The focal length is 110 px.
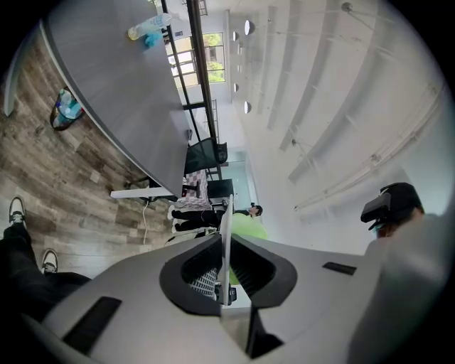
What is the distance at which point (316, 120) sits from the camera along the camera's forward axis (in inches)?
90.54

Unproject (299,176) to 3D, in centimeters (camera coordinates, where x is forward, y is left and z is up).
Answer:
(342.2, -258.2, 18.9)

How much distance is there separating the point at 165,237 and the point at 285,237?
3934 millimetres

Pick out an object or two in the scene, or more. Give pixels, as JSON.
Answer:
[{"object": "high white ceiling", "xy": [326, 93]}]

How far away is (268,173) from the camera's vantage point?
4.430m

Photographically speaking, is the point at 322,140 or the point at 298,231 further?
the point at 298,231

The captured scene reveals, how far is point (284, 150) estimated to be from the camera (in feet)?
13.753

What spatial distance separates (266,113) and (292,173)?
10.825 feet

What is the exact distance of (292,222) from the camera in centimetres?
358.9

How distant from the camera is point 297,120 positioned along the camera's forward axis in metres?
3.099

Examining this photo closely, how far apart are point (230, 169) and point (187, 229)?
13.064ft

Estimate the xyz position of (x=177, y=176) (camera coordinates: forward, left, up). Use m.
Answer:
(0.730, 0.346, 0.038)

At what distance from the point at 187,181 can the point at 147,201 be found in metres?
0.642

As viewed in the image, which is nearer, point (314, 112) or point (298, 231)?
point (314, 112)

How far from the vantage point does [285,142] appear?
397.0 centimetres

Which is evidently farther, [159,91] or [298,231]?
[298,231]

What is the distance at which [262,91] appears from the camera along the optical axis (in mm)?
4326

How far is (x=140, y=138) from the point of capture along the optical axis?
1.182 feet
